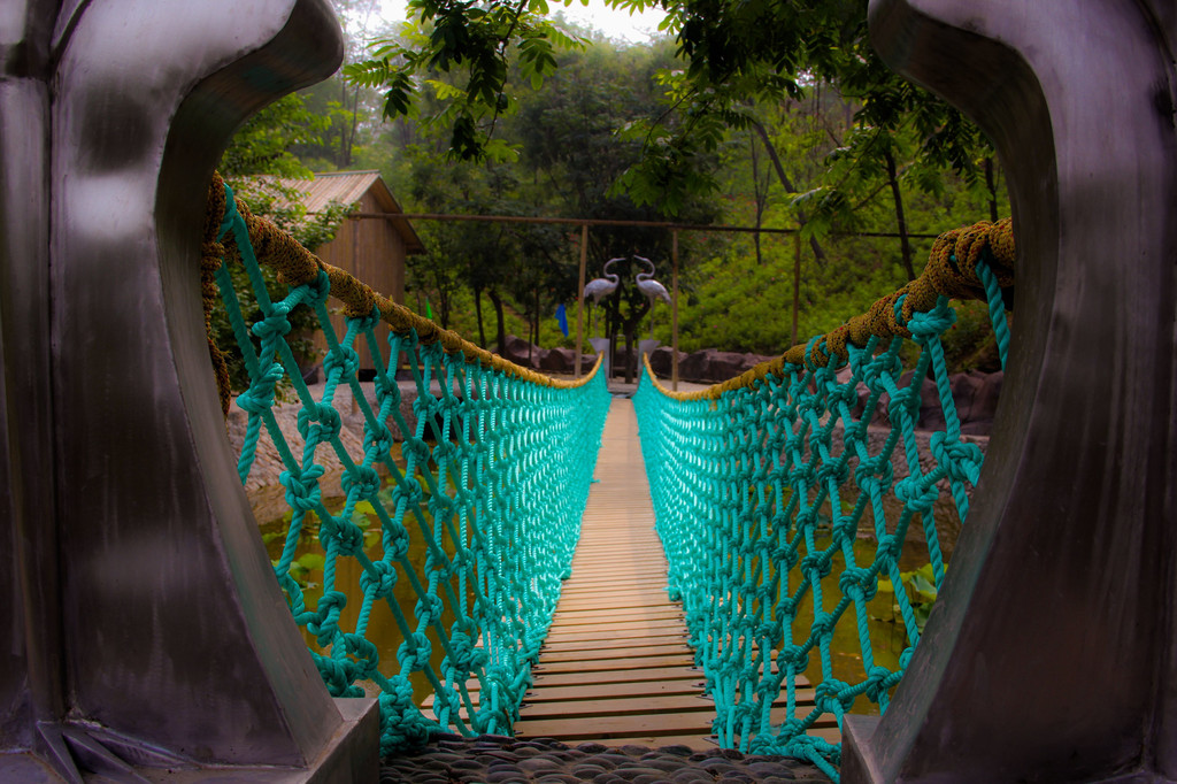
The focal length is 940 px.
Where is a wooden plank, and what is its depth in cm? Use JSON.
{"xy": [616, 725], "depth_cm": 251.1}
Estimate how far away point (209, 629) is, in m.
1.291
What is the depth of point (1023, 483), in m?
1.256
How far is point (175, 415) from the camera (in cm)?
128.6
